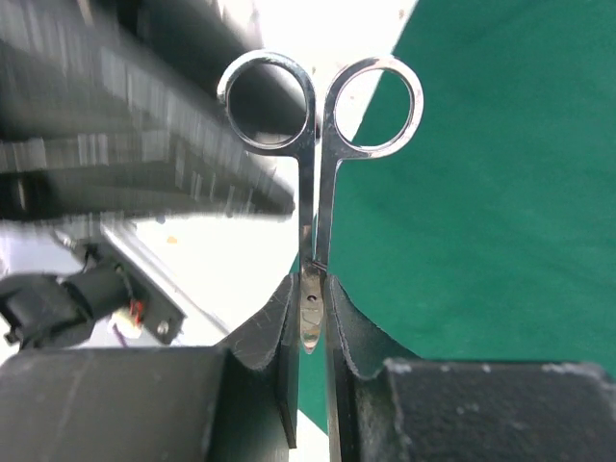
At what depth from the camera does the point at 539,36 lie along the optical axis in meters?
0.202

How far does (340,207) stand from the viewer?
29.9 cm

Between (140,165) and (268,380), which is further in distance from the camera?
(140,165)

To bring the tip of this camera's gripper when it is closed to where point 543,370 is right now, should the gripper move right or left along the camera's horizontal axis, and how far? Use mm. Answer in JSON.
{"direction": "right", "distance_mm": 21}

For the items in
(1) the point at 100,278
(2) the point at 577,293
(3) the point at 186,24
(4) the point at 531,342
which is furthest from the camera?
(1) the point at 100,278

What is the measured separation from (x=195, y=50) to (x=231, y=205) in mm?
58

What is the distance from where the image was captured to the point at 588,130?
20.5 cm

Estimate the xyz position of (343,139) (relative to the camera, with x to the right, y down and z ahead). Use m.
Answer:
(0.008, -0.028, 0.107)

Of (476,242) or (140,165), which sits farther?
(476,242)

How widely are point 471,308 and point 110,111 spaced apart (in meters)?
0.259

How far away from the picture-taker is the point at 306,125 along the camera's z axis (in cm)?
10.4

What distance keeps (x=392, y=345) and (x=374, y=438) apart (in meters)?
0.049

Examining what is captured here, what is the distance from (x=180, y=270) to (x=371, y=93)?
293 millimetres

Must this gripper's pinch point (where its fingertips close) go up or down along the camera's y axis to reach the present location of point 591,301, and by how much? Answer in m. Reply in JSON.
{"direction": "down", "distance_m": 0.022}

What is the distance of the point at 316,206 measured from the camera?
12.4 centimetres

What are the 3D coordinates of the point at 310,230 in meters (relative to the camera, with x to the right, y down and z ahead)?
(-0.002, -0.002, 0.127)

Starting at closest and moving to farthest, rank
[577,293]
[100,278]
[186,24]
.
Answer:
[186,24], [577,293], [100,278]

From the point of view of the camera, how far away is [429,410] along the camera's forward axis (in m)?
0.030

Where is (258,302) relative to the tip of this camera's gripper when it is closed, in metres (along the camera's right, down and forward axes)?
(-0.057, 0.049, 0.238)

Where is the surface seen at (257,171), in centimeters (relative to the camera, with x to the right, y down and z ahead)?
(-1.5, -1.7, 9.7)

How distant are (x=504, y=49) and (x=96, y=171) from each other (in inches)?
8.58

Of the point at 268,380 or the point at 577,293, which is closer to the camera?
the point at 268,380

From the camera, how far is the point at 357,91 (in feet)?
0.865

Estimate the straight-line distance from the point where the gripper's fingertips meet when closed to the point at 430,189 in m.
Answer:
0.145

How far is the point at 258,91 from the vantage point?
120 millimetres

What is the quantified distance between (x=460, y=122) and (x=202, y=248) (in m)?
0.281

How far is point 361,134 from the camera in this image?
10.63 inches
